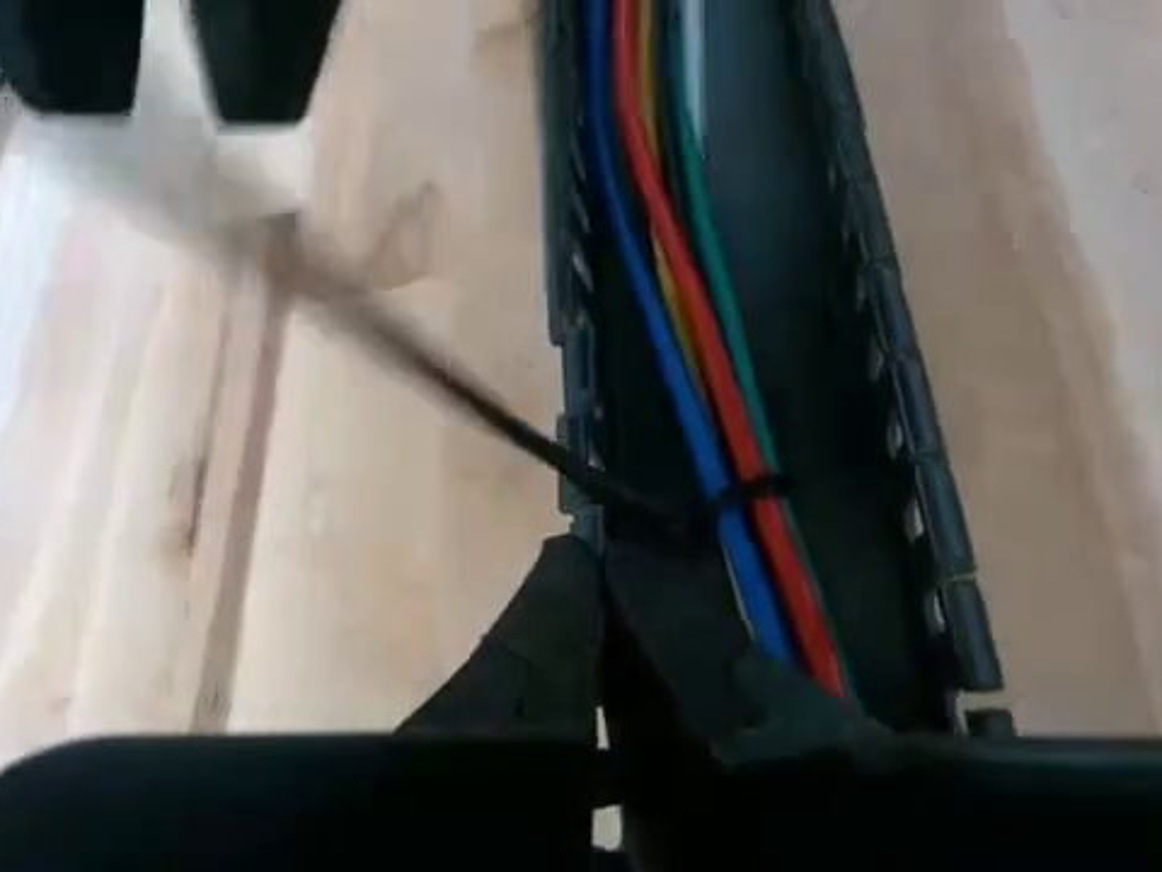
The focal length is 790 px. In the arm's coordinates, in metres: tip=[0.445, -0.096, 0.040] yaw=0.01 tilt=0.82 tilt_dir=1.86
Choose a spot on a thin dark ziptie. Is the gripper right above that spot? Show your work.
Thin dark ziptie: at (725, 495)
Going straight down, the gripper lands at: (654, 636)
Error right in the image ≈ 0.017 m
Error up in the image ≈ 0.017 m
Image right, in the arm's axes = (cos(yaw), sin(yaw)) = (cos(0.01), sin(0.01)) = (1.000, 0.010)
Image up, in the arm's axes = (-sin(yaw), cos(yaw)) = (-0.010, 1.000)
Move = error right × image right + error up × image up = 0.017 × (1.000, 0.010) + 0.017 × (-0.010, 1.000) = (0.017, 0.017) m
Target = tip + move = (0.445, -0.096) + (0.017, 0.017) = (0.462, -0.079) m
Distance to move = √(0.017² + 0.017²) = 0.024 m
Lined up (within 0.02 m)? 0.024 ≥ 0.02, so no
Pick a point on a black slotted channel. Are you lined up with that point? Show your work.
Black slotted channel: at (879, 364)
Going straight down, the gripper lands at: (654, 636)
Error right in the image ≈ 0.045 m
Error up in the image ≈ 0.040 m
Image right, in the arm's axes = (cos(yaw), sin(yaw)) = (cos(0.01), sin(0.01)) = (1.000, 0.010)
Image up, in the arm's axes = (-sin(yaw), cos(yaw)) = (-0.010, 1.000)
Move = error right × image right + error up × image up = 0.045 × (1.000, 0.010) + 0.040 × (-0.010, 1.000) = (0.045, 0.040) m
Target = tip + move = (0.445, -0.096) + (0.045, 0.040) = (0.490, -0.056) m
Distance to move = √(0.045² + 0.040²) = 0.060 m
Lined up (within 0.02 m)? 0.060 ≥ 0.02, so no
